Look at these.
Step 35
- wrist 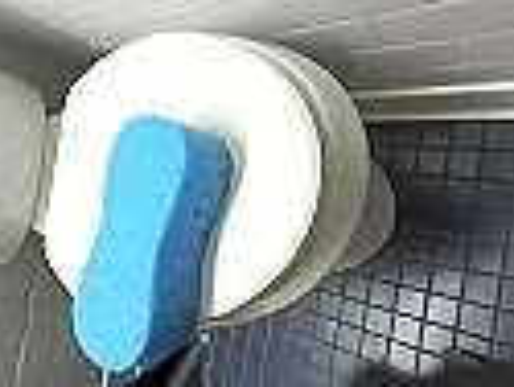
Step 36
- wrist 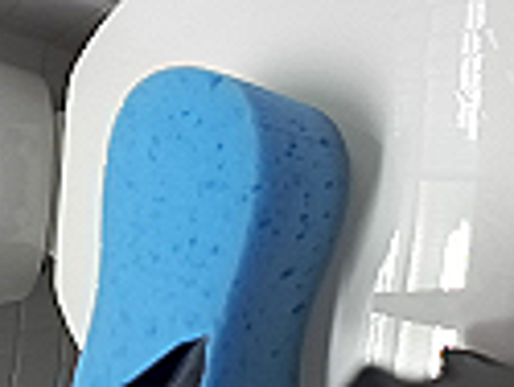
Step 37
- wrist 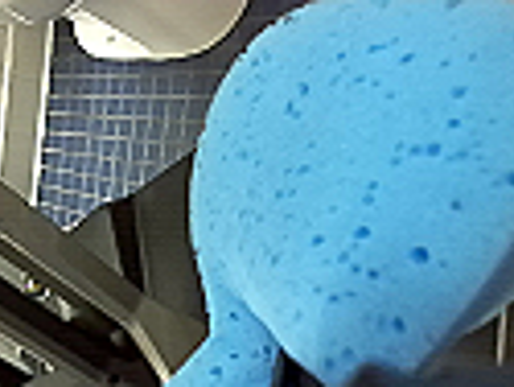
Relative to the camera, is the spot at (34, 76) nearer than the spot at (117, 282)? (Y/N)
N
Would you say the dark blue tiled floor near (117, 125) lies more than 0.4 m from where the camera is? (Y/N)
Y
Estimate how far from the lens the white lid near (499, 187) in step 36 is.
0.126 m
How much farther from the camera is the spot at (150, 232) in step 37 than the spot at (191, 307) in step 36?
0.407 m
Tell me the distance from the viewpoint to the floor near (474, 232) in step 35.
0.606 m
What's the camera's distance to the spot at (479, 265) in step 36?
0.128 m
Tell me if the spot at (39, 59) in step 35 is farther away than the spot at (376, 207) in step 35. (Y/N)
Y
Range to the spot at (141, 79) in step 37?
0.833 m
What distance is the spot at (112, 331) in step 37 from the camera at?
0.283 m
